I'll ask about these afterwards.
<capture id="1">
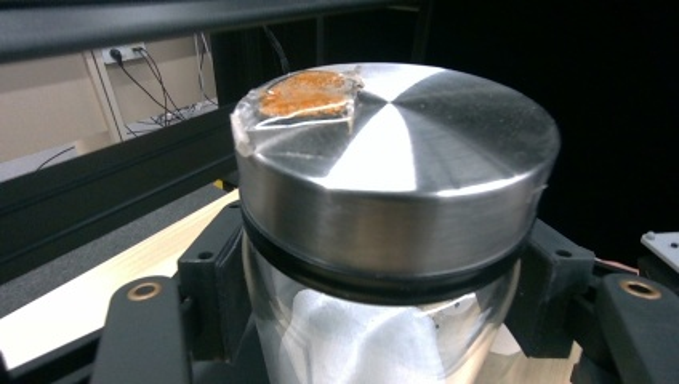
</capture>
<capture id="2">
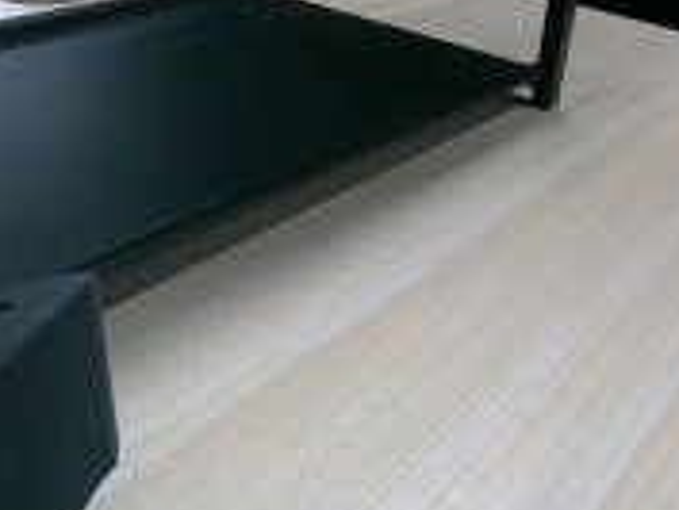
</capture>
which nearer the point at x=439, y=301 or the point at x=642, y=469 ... the point at x=642, y=469
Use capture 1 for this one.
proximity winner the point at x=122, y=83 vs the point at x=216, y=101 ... the point at x=122, y=83
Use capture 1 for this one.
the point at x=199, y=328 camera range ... 7 cm
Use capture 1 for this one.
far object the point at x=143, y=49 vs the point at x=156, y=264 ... the point at x=143, y=49
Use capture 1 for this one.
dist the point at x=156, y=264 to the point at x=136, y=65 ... 138 cm
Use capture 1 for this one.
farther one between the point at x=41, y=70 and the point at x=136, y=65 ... the point at x=136, y=65
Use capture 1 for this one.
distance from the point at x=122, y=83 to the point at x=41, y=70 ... 29 cm
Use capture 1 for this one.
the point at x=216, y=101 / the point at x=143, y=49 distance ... 44 cm
